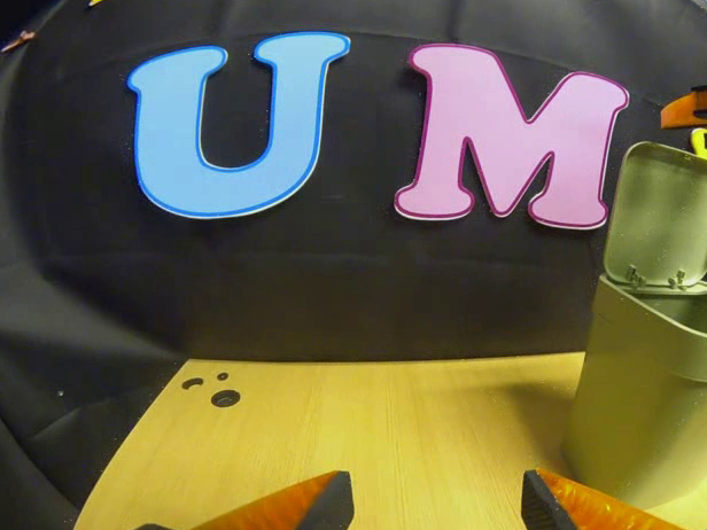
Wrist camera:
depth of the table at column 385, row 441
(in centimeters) 45.0
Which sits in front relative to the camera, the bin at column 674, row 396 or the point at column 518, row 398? bin at column 674, row 396
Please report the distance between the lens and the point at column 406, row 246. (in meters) 0.545
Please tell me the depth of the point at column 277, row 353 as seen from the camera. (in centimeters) 65.0
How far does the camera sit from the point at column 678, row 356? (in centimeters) 20.7
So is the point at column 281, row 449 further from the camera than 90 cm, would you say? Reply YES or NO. NO.
